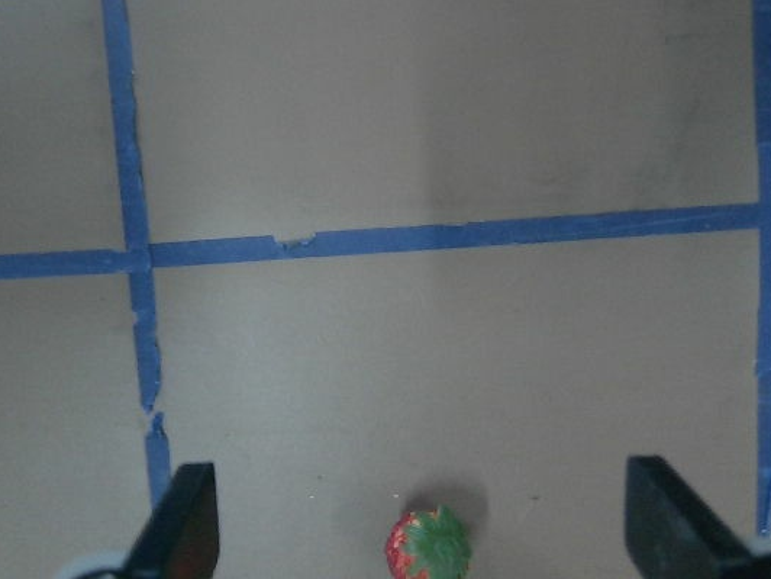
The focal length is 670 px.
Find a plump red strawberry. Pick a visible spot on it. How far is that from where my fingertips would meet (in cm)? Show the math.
Where the fingertips would meet: at (417, 475), depth ~ 16.0 cm
Plump red strawberry: at (426, 546), depth ~ 24.7 cm
Ahead = object depth - fingertip depth = 24.7 - 16.0 = 8.7 cm
Right of the fingertips ~ 1.0 cm
Down from the fingertips ~ 5.7 cm
Total distance = sqrt(ahead**2 + right**2 + down**2) = sqrt(8.7**2 + 1.0**2 + 5.7**2) = 10.4 cm
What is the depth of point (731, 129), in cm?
25.2
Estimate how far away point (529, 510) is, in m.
0.27
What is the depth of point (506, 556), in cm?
27.5
